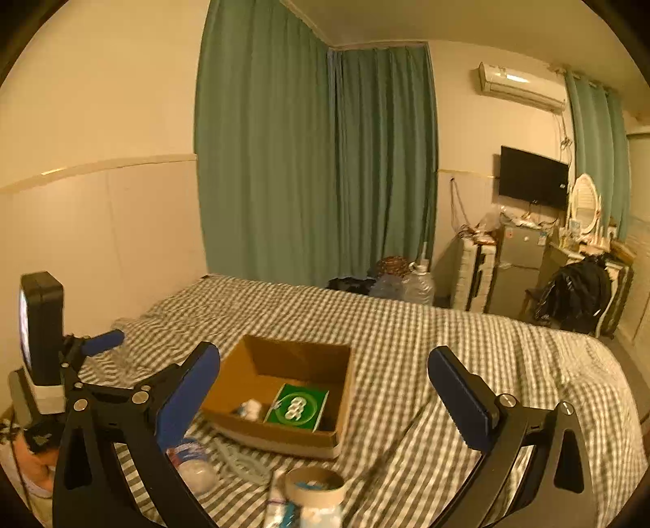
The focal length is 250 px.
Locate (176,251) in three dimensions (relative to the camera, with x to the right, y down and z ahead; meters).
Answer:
(-0.544, -0.079, 0.804)

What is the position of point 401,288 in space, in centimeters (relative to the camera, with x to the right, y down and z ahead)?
(54.1, 11.4, 170.9)

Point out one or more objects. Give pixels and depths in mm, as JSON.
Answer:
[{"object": "tape roll", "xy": [315, 485], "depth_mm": 274}]

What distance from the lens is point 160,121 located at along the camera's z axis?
615 millimetres

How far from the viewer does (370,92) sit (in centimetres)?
190.9

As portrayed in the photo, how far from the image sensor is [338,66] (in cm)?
183.8

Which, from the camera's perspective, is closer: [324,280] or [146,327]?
[146,327]

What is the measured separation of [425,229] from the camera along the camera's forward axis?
7.198 ft

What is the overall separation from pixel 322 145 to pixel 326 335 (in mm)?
1830

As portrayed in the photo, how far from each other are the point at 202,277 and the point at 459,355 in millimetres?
914

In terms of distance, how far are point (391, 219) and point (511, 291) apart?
128.6 centimetres

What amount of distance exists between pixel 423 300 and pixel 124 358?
5.505 feet

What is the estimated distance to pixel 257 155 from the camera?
121.3 cm

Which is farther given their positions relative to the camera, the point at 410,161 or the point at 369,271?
the point at 369,271

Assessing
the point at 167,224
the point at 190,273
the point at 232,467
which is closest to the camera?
the point at 232,467

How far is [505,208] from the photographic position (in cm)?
170.1

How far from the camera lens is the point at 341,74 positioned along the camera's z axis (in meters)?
1.886

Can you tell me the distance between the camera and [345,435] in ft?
1.196
